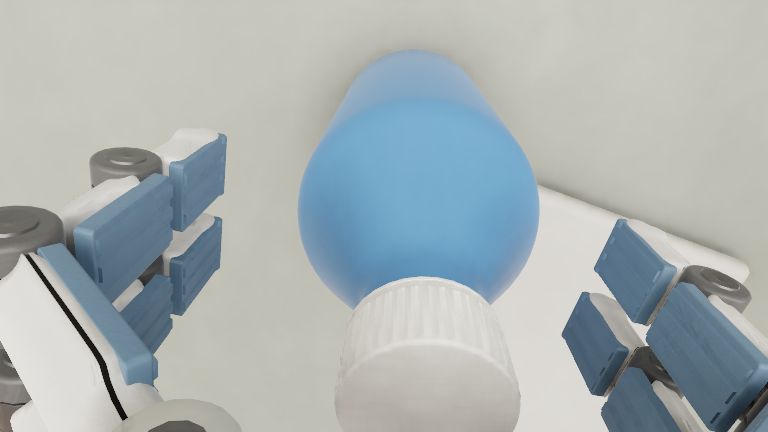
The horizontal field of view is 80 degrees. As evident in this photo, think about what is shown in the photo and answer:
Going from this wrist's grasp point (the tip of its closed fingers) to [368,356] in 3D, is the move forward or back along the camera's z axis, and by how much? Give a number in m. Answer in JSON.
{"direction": "back", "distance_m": 0.052}

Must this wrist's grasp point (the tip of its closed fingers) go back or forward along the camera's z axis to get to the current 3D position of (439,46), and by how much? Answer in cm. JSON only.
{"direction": "forward", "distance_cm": 16.4}

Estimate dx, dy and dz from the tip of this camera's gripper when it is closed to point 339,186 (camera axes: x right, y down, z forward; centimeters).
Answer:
(-2.3, -1.9, 0.9)

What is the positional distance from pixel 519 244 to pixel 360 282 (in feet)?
0.197

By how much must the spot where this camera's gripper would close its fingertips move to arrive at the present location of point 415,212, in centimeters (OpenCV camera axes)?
(0.1, -1.0, -1.0)

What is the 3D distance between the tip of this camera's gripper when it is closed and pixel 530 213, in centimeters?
5.1

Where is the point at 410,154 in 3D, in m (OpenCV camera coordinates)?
(0.009, -0.020, 0.151)

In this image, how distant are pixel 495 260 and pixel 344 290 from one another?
0.051 m

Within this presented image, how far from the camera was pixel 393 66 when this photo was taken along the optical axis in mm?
246

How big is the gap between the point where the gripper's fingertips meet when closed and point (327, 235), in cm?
3.0

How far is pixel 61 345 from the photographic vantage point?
0.061m

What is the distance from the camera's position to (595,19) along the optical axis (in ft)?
0.989

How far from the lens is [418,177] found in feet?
0.477

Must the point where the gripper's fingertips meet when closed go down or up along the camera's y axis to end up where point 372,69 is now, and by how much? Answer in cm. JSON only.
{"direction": "up", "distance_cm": 9.5}

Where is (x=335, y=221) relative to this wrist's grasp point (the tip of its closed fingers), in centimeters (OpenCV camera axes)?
(-2.4, -0.7, 0.6)

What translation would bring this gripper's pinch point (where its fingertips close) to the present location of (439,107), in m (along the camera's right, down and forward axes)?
(0.012, -0.047, 0.015)

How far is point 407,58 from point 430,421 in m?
0.213

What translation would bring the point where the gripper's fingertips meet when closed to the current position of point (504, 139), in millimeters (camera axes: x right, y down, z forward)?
(35, -36, 17)

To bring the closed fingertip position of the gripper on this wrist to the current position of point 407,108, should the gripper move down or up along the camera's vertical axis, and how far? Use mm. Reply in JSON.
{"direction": "up", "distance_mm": 47}

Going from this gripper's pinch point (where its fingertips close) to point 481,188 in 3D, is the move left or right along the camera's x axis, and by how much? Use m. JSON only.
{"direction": "right", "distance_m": 0.024}
